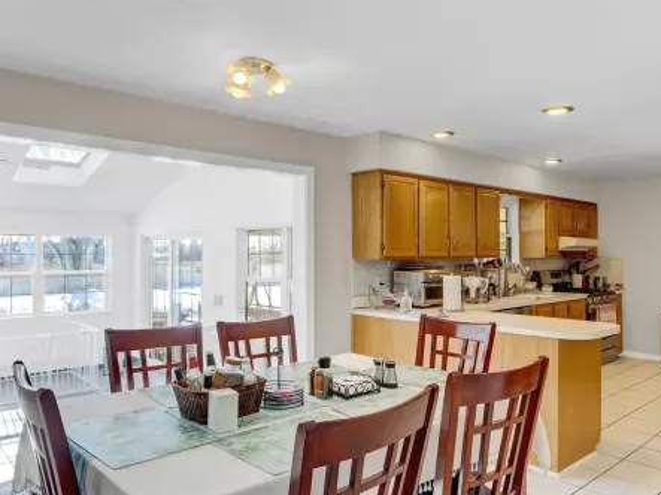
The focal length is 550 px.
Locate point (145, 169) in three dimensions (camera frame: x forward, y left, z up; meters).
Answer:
(6.50, 2.13, 0.90)

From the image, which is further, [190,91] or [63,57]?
[190,91]

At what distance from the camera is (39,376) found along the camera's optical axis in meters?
6.45

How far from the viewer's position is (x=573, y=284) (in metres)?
6.86

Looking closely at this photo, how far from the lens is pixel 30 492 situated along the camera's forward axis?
2037 mm

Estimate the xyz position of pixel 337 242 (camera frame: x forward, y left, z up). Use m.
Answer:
(4.56, -0.06, 0.04)

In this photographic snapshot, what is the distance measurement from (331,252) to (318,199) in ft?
1.47

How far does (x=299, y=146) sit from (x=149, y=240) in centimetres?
407

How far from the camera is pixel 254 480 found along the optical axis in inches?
58.3

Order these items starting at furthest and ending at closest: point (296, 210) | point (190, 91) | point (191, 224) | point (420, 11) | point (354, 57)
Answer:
1. point (191, 224)
2. point (296, 210)
3. point (190, 91)
4. point (354, 57)
5. point (420, 11)

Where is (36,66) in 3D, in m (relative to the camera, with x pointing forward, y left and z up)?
(2.92, 1.51, 0.93)

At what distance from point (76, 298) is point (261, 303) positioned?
2.98 metres

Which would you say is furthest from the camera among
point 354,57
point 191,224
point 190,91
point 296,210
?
point 191,224

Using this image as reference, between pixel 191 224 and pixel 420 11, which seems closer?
pixel 420 11

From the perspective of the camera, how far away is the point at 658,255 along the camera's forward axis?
21.9 ft

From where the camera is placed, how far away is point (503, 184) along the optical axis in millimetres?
5589

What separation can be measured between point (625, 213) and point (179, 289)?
5789 millimetres

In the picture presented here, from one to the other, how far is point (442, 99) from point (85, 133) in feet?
7.02

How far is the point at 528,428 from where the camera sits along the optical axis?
6.21ft

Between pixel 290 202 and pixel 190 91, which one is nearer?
pixel 190 91

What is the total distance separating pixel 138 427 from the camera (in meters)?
1.93

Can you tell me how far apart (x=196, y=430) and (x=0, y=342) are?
512 centimetres

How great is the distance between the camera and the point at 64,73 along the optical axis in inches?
119
